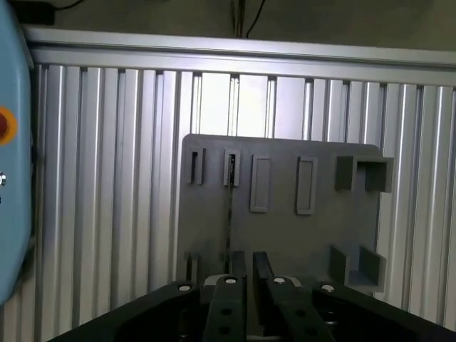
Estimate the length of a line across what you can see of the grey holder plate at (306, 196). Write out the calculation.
Real span ≈ 20.9 cm
Edges: (179, 206), (377, 218)
Span in the image = √((377 − 179)² + (218 − 206)²) = 198 px
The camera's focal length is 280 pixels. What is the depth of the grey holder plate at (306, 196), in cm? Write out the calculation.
Distance from the camera = focal length × real span ÷ span in the image = 280 × 20.9 ÷ 198 = 29.6 cm
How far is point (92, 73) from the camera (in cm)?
29.3
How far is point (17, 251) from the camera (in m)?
0.260
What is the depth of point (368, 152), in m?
0.293
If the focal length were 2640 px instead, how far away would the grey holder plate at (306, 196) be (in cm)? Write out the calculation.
Distance from the camera = focal length × real span ÷ span in the image = 2640 × 20.9 ÷ 198 = 278.7 cm
